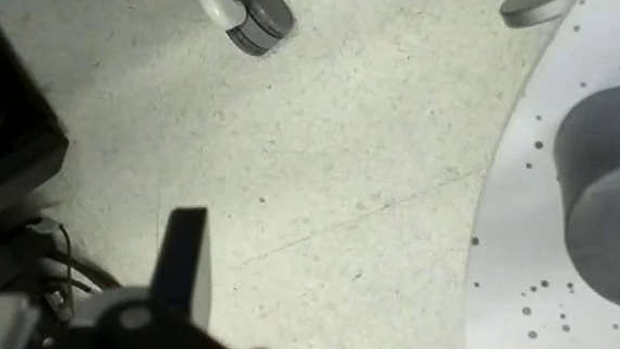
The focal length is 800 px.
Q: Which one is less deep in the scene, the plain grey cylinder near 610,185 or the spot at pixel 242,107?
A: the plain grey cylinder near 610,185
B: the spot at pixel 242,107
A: A
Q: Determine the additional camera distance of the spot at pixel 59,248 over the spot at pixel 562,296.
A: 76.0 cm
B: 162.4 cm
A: A
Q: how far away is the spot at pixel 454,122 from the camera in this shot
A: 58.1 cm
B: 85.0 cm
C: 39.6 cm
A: B
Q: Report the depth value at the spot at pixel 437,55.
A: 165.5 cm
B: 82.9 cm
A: B
